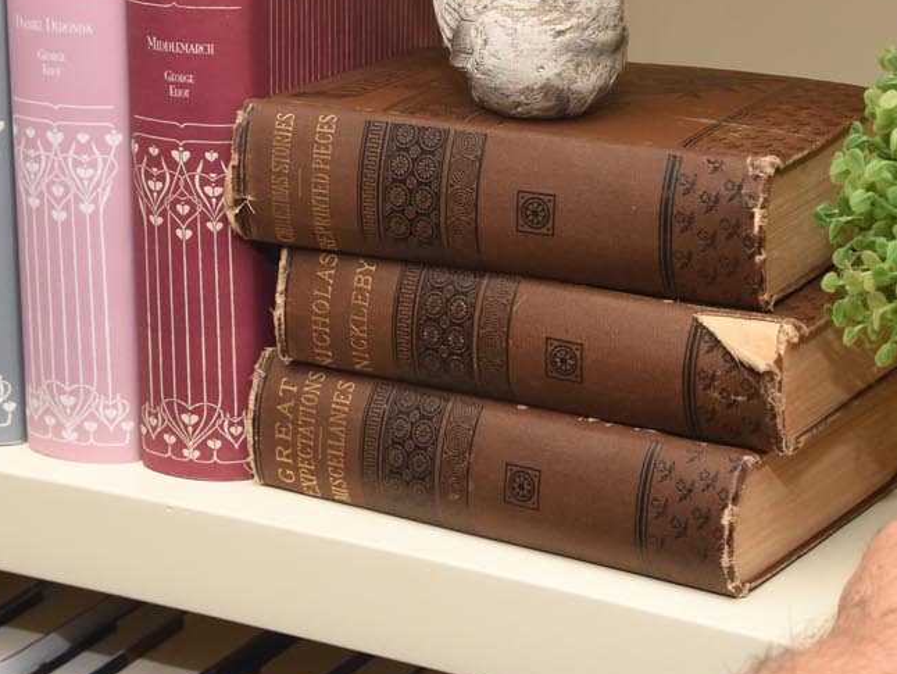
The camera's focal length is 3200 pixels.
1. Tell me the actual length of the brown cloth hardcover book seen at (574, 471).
around 8.0 inches
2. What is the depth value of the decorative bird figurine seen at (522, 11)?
Close to 40.7 inches.
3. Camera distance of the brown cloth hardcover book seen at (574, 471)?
40.9 inches or so.
